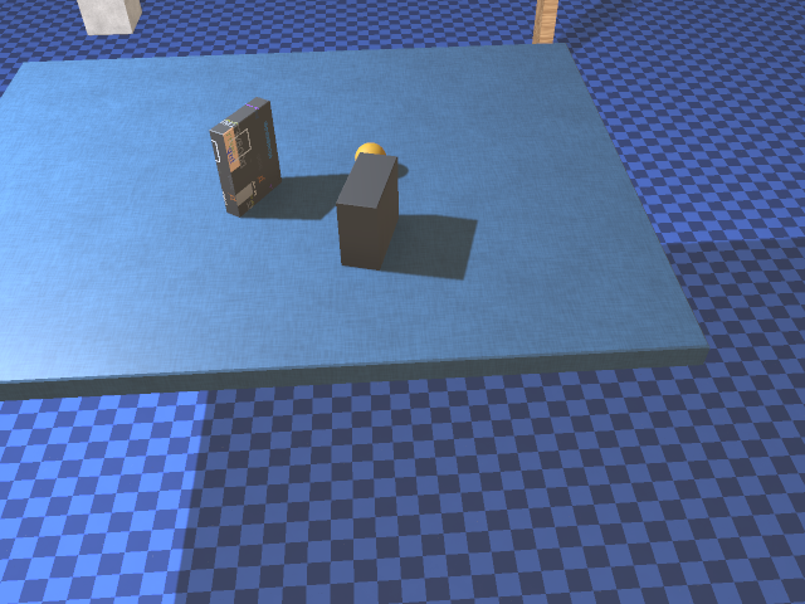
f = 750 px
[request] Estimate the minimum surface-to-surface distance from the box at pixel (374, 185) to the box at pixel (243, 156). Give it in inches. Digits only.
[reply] 5
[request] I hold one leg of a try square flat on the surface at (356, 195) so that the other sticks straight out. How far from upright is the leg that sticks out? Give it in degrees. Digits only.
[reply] 0
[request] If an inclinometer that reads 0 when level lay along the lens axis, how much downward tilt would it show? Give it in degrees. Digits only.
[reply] 44
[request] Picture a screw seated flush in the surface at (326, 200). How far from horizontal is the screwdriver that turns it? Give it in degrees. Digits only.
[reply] 90
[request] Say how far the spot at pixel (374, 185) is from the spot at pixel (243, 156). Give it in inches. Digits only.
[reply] 7
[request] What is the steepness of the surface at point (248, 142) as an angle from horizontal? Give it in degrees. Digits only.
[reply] 90
